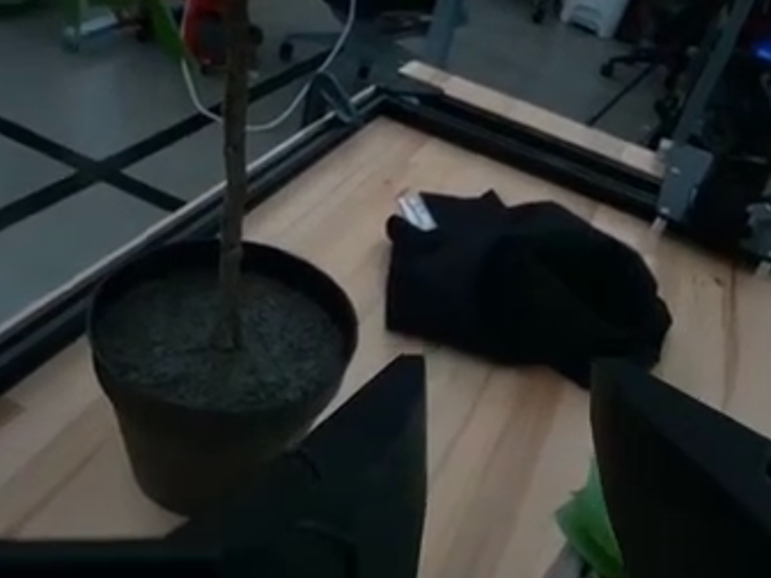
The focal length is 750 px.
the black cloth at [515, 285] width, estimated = 4.9 in
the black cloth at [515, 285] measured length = 8.5 in
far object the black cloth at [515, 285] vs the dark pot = the black cloth
